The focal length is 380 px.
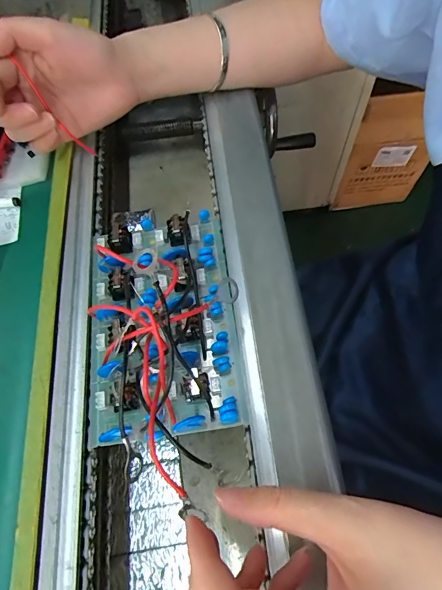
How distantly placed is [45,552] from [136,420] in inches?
3.16

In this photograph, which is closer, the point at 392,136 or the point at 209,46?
the point at 209,46

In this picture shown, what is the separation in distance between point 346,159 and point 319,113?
8.32 inches

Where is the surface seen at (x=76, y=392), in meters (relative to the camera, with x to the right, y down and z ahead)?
(-0.093, 0.063, 0.245)

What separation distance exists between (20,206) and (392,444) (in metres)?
0.390

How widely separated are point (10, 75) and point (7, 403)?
0.222 meters

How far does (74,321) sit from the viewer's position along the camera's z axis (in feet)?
0.866

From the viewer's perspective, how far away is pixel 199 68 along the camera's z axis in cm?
32.0

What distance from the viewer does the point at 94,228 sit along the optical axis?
31.4 cm

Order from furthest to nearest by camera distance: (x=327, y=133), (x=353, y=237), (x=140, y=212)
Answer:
(x=353, y=237) > (x=327, y=133) > (x=140, y=212)

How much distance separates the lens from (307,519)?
0.498 ft

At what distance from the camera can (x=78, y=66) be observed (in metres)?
0.271

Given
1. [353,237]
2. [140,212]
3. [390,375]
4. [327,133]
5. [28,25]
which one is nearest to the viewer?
[28,25]

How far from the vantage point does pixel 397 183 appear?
112.3 cm

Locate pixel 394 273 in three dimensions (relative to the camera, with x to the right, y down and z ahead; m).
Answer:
(0.182, -0.022, 0.400)

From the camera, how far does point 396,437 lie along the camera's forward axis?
0.361m

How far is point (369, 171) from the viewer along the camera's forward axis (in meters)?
1.065

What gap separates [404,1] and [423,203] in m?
1.056

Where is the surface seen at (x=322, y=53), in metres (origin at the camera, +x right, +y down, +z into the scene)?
(0.095, -0.226, 0.357)

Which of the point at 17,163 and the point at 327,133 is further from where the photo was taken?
the point at 327,133

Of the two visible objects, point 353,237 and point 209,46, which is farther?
point 353,237

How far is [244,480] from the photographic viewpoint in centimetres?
31.6

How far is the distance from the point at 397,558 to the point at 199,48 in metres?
0.360
